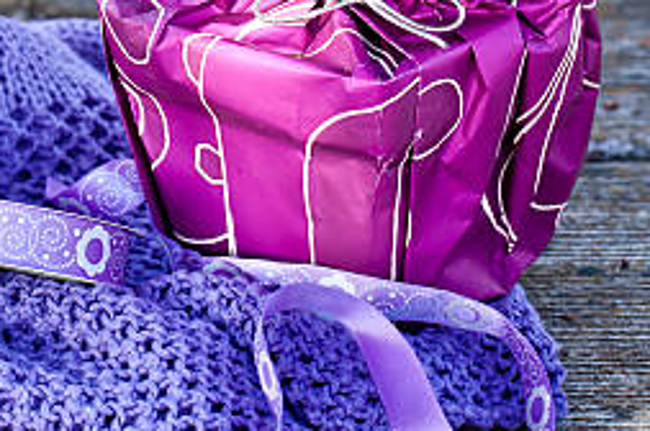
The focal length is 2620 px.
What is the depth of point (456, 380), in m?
0.790
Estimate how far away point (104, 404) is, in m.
0.765
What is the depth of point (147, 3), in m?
0.809
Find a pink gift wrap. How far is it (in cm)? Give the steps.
Location: (373, 80)
Opposite edges: (127, 126), (594, 34)
Size in the image = √((594 - 127)² + (126 - 34)²) = 476 px
Real size ≈ 14.4 cm
Depth = focal length · real size / size in the image = 2620 · 14.4 / 476 = 79.3 cm
